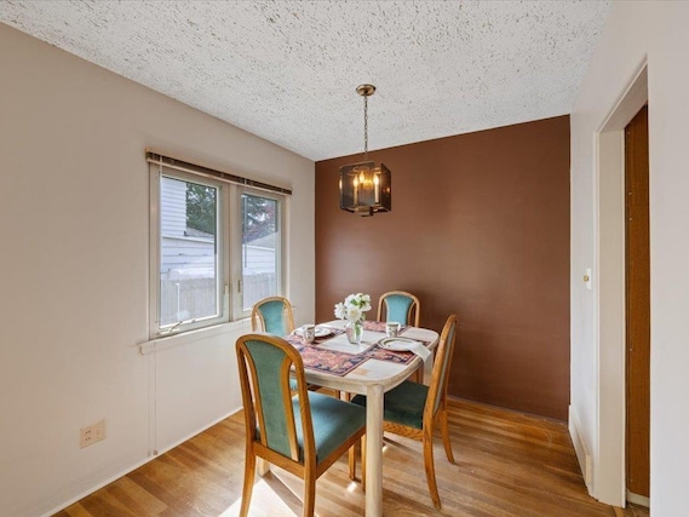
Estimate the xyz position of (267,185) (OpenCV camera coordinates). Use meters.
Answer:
(-0.75, -0.71, 3.05)

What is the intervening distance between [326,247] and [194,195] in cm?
158

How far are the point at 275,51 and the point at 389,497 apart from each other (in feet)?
8.48

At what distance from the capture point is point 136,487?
187 centimetres

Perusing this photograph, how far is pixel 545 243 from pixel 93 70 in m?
3.38

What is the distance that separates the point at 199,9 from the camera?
4.83 feet

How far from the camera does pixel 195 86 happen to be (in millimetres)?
2144

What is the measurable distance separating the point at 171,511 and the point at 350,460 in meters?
0.98

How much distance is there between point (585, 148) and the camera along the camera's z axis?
1.87 meters

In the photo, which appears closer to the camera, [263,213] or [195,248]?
[195,248]

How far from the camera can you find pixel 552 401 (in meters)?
2.43

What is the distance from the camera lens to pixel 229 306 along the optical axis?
274 centimetres

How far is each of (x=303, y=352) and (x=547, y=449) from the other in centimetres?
183

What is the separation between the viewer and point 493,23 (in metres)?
1.50

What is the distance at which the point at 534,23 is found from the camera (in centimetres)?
149

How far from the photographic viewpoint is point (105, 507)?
1726 mm

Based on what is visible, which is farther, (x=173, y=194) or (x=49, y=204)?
(x=173, y=194)

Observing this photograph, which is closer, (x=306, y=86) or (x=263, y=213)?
(x=306, y=86)

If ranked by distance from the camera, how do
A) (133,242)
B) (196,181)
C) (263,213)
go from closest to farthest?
1. (133,242)
2. (196,181)
3. (263,213)

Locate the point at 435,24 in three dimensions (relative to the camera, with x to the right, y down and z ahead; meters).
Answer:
(0.46, -1.17, 1.52)

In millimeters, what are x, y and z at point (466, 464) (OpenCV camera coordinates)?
(798, 1336, 1947)

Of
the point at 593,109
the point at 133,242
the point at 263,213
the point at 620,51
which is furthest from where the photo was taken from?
the point at 263,213

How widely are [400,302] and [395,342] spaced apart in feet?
2.84
